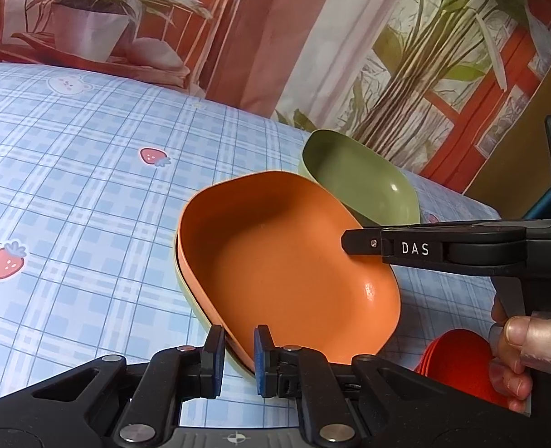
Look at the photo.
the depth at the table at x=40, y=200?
0.216 m
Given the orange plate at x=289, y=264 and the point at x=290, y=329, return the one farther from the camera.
the orange plate at x=289, y=264
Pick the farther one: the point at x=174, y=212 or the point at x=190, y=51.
the point at x=190, y=51
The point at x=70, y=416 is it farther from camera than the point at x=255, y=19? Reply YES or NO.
NO
